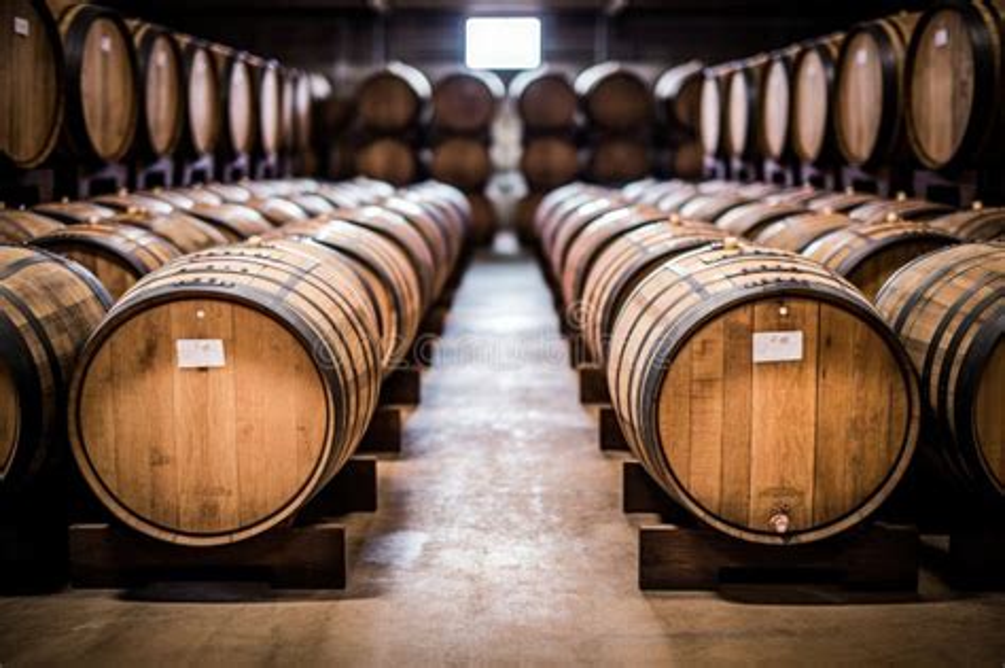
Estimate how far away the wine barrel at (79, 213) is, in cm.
550.4
